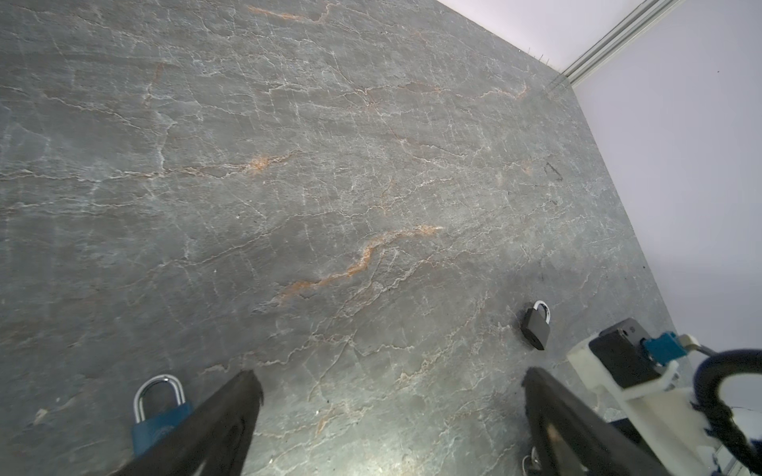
Operator: Would the test x > width / 2 evaluate to true for the black padlock located at [535, 326]?
Robot: yes
Operator: If the blue padlock located at [149, 430] were moved to the other side of the black padlock located at [535, 326], which way would it travel in the picture, left or right?
Robot: right
Operator: Suppose we store range-from-camera for the blue padlock located at [149, 430] and the black padlock located at [535, 326]. Which gets the maximum of the two ranges, the blue padlock located at [149, 430] or the black padlock located at [535, 326]?
Robot: the black padlock
Operator: Is it false that the black padlock located at [535, 326] is closer to the camera than the blue padlock located at [149, 430]?
Robot: yes
